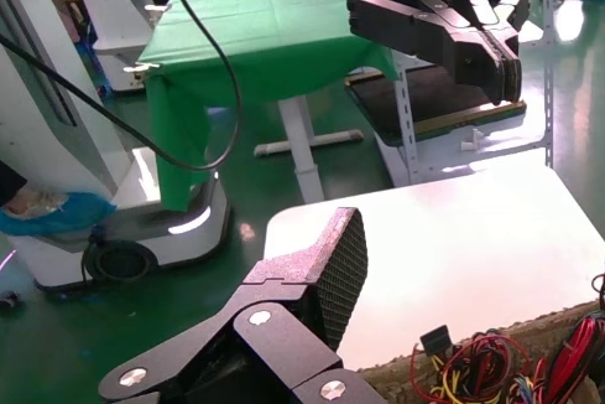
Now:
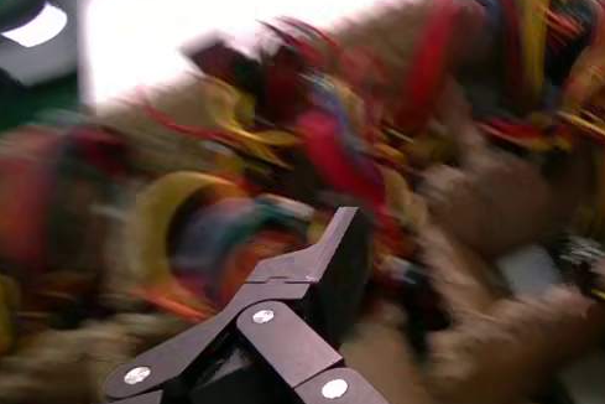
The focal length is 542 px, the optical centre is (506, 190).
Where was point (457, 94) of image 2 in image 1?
[589, 380]
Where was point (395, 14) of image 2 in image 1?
[550, 317]
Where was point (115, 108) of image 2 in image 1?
[375, 364]
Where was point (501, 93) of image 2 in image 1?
out of view
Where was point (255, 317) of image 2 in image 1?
on the gripper
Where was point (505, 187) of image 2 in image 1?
out of view
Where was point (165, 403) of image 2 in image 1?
on the gripper
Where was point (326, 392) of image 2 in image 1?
on the gripper
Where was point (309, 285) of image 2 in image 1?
on the gripper
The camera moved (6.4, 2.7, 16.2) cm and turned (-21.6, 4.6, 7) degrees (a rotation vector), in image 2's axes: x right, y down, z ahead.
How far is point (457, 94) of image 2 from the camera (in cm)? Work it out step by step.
Same point in image 1: (589, 380)
Lens distortion: small
Corrected for the turn = (589, 380) rotated by (21.6, -4.6, -7) degrees = (550, 160)
Shift in x = 550 - 457 = 93 px
Pixels from centre = 550 - 506 = 44 px
Depth = (focal length × move right - pixels from centre × move ahead) / shift = (542 × 6.4 - 44 × 16.2) / 93 = (3468.8 - 712.8) / 93 = 2756 / 93 = 29.6 cm
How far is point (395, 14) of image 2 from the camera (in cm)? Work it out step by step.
Same point in image 1: (550, 317)
Lens distortion: small
Corrected for the turn = (550, 317) rotated by (21.6, -4.6, -7) degrees = (508, 107)
Shift in x = 508 - 395 = 113 px
Pixels from centre = 508 - 506 = 2 px
Depth = (focal length × move right - pixels from centre × move ahead) / shift = (542 × 6.4 - 2 × 16.2) / 113 = (3468.8 - 32.4) / 113 = 3436.4 / 113 = 30.4 cm
